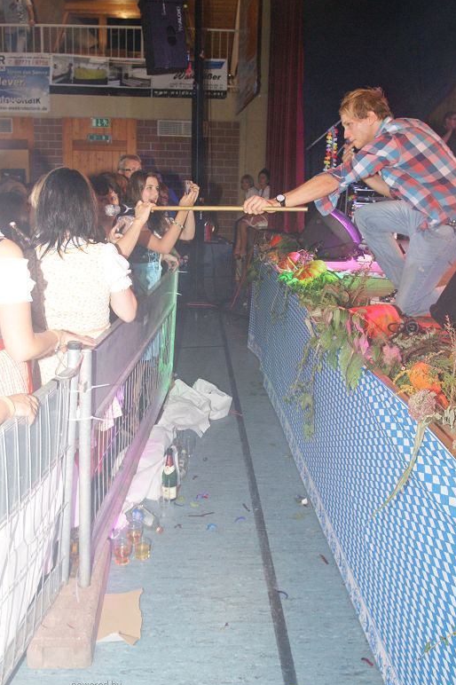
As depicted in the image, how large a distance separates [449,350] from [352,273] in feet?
7.13

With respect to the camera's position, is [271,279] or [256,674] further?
[271,279]

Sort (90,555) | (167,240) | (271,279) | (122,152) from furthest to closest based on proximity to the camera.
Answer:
(122,152) → (271,279) → (167,240) → (90,555)

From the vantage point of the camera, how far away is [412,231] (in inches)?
140

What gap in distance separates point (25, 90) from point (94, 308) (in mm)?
10650

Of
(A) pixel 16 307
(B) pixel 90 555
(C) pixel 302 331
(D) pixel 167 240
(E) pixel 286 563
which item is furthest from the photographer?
(D) pixel 167 240

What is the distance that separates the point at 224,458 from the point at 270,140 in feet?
28.0

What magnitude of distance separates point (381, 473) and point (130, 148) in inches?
450

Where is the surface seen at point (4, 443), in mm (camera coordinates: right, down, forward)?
(-513, 231, 1359)

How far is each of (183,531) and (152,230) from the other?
94.0 inches

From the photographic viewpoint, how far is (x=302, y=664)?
2165 mm

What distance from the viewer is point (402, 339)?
99.8 inches

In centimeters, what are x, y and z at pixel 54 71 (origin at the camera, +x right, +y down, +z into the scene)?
(-336, -525, 1126)

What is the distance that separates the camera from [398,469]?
6.08ft

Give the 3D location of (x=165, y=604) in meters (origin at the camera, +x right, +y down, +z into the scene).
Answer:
(-0.26, 1.09, 2.47)

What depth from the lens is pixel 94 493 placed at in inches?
94.8

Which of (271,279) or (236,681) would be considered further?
(271,279)

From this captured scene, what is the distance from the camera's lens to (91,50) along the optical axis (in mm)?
12711

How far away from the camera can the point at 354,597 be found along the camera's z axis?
2.40m

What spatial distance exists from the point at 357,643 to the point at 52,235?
6.56ft

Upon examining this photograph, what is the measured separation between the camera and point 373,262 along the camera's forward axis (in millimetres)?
5681

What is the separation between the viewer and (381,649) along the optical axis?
2028 mm

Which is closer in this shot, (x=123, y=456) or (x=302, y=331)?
(x=123, y=456)
